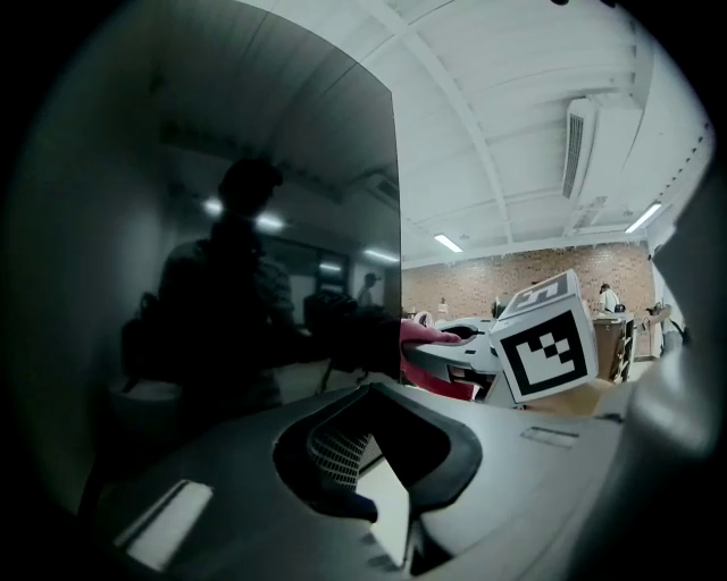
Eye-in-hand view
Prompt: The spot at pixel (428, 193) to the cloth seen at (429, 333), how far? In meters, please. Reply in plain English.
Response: The straight-line distance between the spot at pixel (428, 193) and the cloth seen at (429, 333) is 2.78 metres.

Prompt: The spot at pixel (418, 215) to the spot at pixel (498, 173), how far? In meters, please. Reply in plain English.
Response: The straight-line distance between the spot at pixel (418, 215) and the spot at pixel (498, 173) is 1.51 metres.

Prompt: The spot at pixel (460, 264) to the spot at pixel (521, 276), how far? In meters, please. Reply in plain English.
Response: The straight-line distance between the spot at pixel (460, 264) and the spot at pixel (521, 276) is 1.56 metres.

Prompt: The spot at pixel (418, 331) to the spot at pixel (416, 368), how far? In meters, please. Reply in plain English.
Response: The straight-line distance between the spot at pixel (418, 331) and the spot at pixel (416, 368) is 0.04 metres.

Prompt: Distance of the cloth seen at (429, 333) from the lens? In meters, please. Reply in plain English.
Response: The distance between the lens and the cloth seen at (429, 333) is 0.20 metres.

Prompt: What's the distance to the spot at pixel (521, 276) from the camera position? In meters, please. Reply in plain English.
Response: From where the picture was taken, the spot at pixel (521, 276) is about 3.13 metres away.

